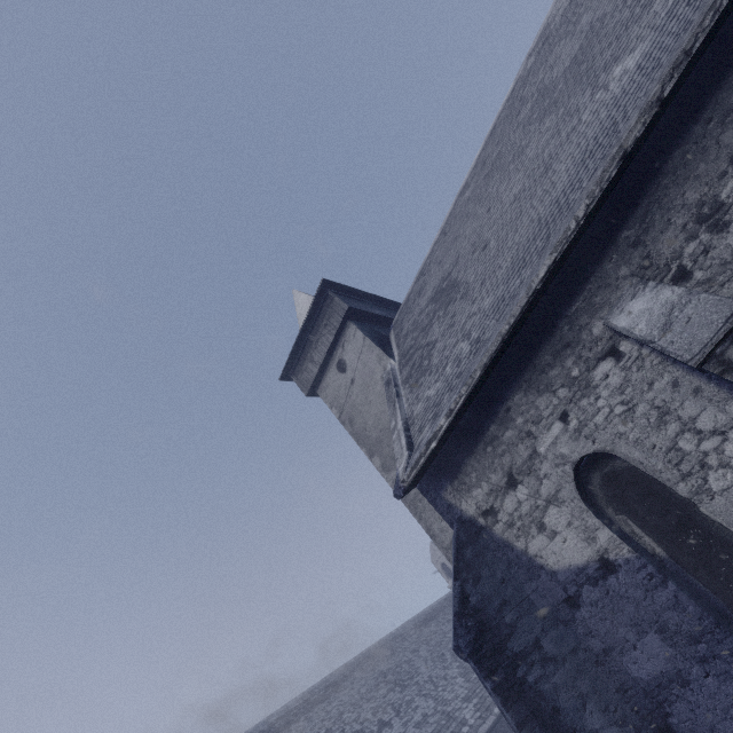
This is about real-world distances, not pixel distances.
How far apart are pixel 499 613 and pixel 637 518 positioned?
2.32 metres

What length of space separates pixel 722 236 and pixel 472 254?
187 inches

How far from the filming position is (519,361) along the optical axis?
5.85 meters

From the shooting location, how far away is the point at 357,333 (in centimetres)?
1234

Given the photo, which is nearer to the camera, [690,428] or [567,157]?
[690,428]

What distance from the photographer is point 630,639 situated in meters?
4.62

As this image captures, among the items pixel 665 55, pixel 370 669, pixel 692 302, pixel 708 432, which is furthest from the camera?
pixel 370 669

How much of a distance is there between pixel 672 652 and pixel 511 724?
218 centimetres

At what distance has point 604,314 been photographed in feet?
16.6

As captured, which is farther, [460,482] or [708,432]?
[460,482]

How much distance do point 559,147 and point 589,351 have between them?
13.2ft

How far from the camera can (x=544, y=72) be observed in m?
8.69

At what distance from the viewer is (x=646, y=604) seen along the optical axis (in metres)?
4.53

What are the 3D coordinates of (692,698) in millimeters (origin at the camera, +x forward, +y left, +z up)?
(4188, -3723, -3788)

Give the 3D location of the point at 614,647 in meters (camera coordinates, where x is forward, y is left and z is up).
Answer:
(4.73, -3.20, -3.63)

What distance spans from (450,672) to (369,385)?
18235 millimetres

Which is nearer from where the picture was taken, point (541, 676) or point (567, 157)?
point (541, 676)

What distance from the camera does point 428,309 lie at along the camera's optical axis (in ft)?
33.0

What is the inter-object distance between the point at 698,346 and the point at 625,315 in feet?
4.13

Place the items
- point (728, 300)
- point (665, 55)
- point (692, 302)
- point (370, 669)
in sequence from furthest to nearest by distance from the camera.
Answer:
point (370, 669)
point (665, 55)
point (692, 302)
point (728, 300)

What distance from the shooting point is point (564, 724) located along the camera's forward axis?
4.48 meters

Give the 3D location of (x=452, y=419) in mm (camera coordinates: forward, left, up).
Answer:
(5949, -1404, -864)

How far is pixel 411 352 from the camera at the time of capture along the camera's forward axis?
395 inches
